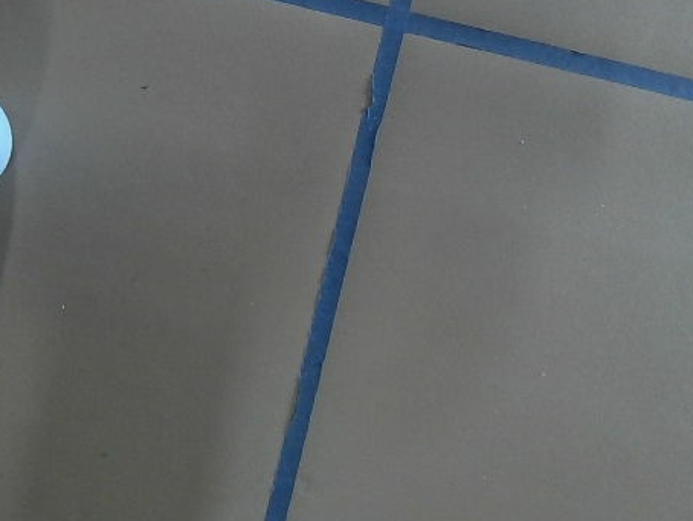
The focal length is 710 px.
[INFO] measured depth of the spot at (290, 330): 34.1 cm
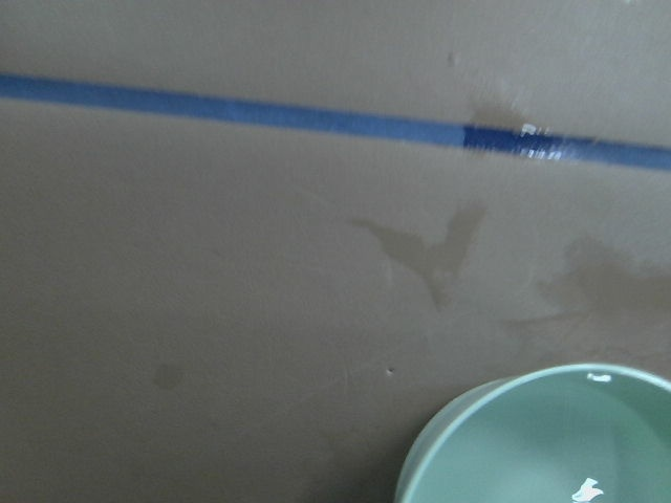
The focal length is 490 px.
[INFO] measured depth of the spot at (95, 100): 18.7 cm
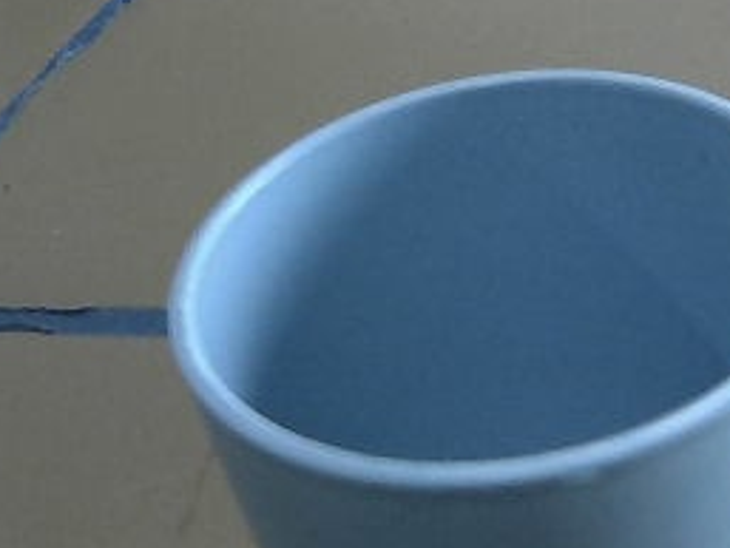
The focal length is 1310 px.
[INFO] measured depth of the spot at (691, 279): 18.5 cm
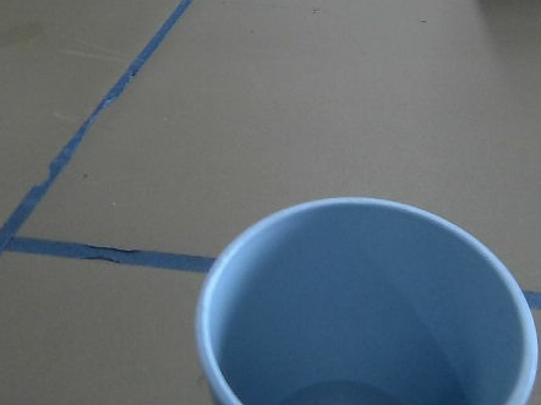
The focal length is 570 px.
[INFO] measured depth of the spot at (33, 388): 24.1 cm
